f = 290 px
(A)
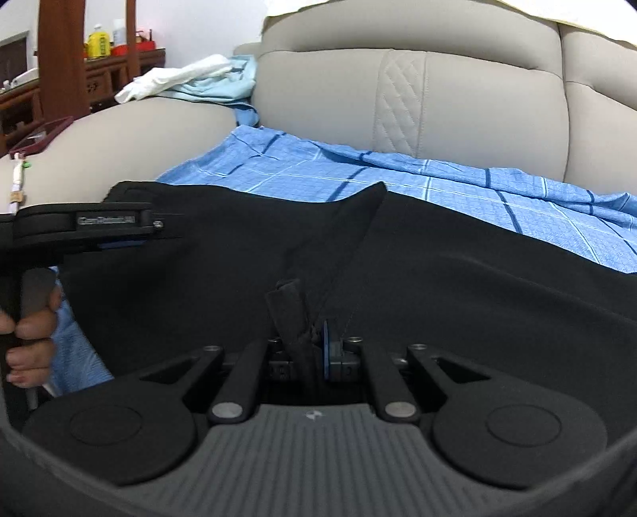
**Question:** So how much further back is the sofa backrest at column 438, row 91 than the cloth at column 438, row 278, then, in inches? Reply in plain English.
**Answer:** Estimated 10.0 inches.

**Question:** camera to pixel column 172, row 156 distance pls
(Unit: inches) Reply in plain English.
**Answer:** It's about 17.8 inches away.

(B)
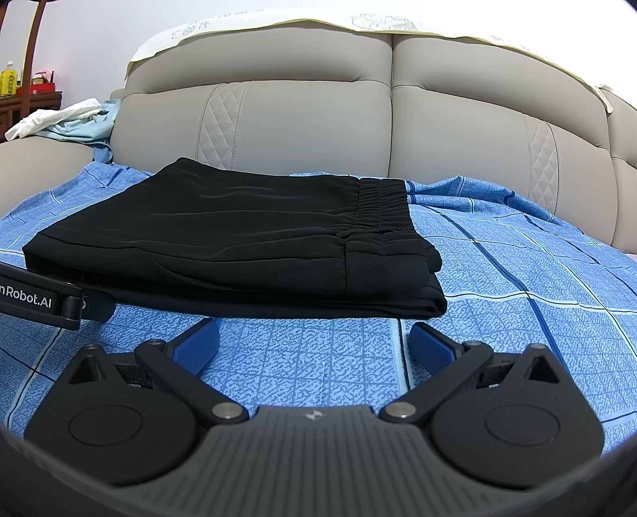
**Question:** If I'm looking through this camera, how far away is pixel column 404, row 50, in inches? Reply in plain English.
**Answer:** About 20.4 inches from the camera.

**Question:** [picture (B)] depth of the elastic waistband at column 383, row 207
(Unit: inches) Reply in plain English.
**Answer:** Roughly 9.2 inches from the viewpoint.

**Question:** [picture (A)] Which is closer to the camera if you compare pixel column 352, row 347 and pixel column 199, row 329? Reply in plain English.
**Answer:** The nearer one is pixel column 352, row 347.

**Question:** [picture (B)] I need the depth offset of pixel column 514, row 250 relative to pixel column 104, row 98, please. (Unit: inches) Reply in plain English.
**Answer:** -23.7 inches.

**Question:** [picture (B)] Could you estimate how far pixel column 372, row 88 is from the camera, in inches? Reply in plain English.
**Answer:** Roughly 21.0 inches from the viewpoint.

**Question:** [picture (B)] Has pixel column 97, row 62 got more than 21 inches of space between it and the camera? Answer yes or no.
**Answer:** Yes.

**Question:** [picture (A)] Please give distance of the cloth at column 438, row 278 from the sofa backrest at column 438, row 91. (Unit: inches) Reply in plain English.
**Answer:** I get 16.4 inches.

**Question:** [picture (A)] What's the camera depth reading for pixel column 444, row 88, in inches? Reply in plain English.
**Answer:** Looks like 16.9 inches.

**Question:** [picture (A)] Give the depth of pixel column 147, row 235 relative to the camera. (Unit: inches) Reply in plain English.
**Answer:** The depth is 6.9 inches.

